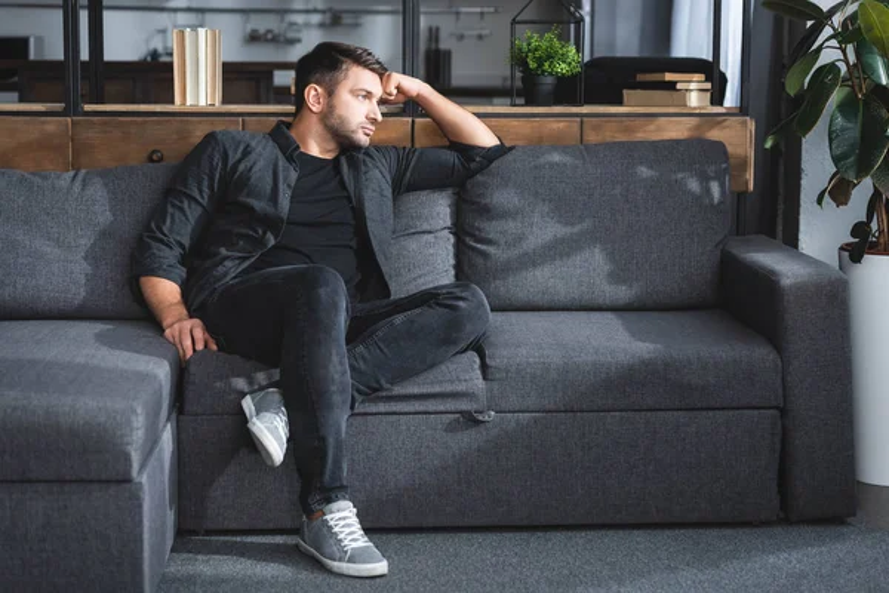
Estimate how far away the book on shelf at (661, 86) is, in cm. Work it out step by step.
Edges: (623, 85), (711, 85)
Actual size ~ 25.5 cm
Size in the image = 711 - 623 = 88 px
Focal length ~ 1260 px
Depth = focal length * actual size / size in the image = 1260 * 25.5 / 88 = 365.1 cm
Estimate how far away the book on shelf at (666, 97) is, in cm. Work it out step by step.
Edges: (622, 98), (711, 98)
Actual size ~ 25.3 cm
Size in the image = 711 - 622 = 89 px
Depth = focal length * actual size / size in the image = 1260 * 25.3 / 89 = 358.2 cm
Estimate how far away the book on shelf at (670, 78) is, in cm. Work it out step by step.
Edges: (635, 77), (705, 77)
Actual size ~ 20.1 cm
Size in the image = 705 - 635 = 70 px
Depth = focal length * actual size / size in the image = 1260 * 20.1 / 70 = 361.8 cm
